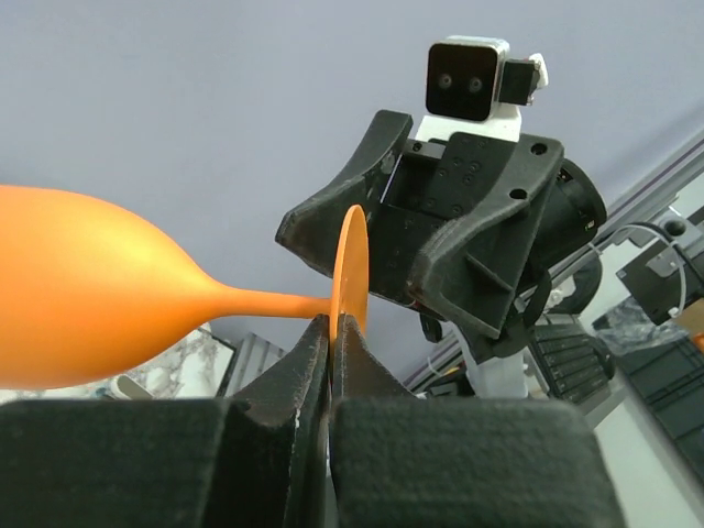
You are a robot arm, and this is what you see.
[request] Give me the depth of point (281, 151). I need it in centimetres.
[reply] Depth: 60.4 cm.
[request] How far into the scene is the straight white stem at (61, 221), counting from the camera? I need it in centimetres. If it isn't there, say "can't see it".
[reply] can't see it
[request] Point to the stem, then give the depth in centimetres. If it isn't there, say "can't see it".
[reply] (268, 299), 15.5 cm
